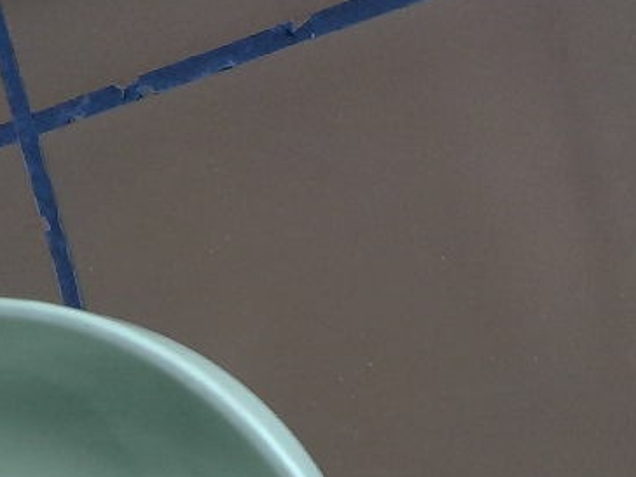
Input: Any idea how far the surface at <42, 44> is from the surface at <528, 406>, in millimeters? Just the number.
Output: 260
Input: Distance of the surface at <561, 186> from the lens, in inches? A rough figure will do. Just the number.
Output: 12
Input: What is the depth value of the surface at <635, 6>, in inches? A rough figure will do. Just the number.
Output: 12
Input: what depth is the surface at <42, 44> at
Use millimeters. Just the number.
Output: 358
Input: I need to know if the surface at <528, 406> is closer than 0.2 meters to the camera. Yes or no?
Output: no
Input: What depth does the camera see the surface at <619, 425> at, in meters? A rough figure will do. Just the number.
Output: 0.32
